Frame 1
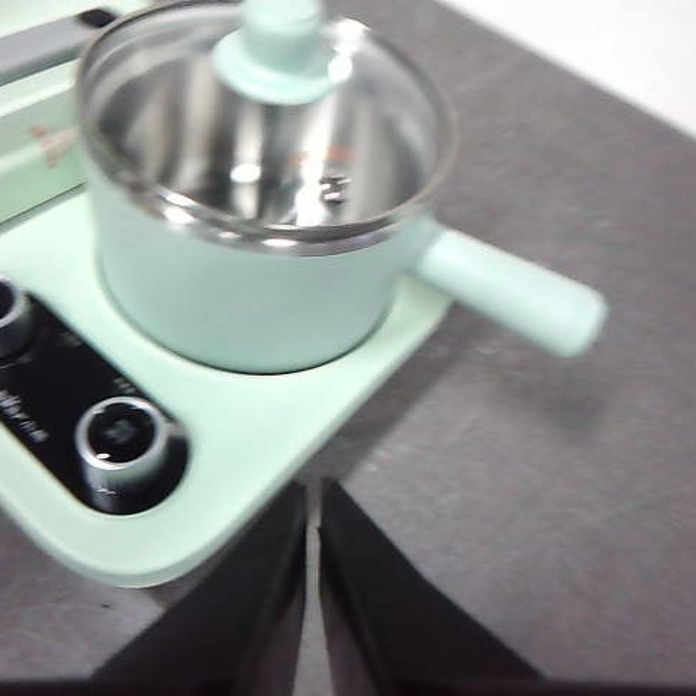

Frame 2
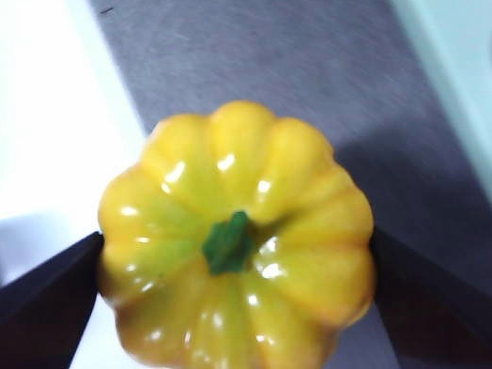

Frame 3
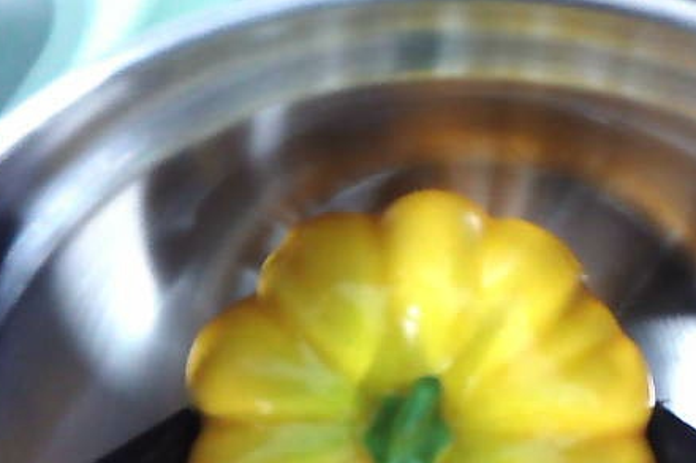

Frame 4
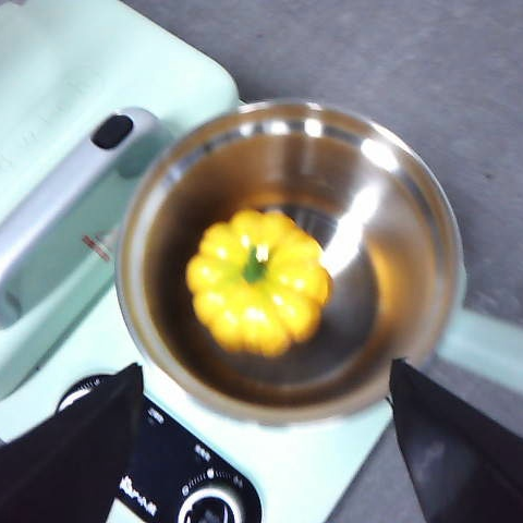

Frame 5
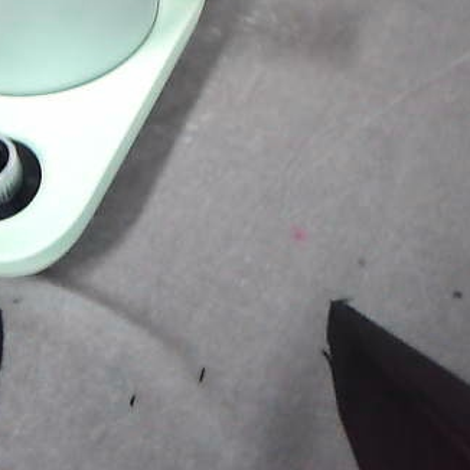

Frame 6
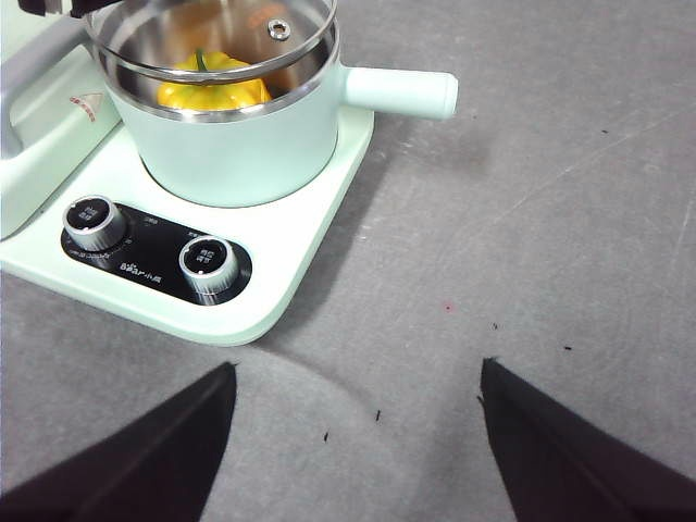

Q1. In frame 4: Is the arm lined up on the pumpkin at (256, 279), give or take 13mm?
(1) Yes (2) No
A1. 2

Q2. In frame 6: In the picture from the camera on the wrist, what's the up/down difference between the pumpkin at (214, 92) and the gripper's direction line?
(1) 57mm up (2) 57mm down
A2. 1

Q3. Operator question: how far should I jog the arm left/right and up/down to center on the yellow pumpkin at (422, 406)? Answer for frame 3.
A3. 0mm left, then 16mm up

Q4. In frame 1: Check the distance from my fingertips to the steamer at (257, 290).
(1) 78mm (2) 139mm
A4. 2

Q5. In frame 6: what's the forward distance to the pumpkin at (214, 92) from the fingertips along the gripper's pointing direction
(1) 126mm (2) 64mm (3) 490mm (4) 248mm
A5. 4

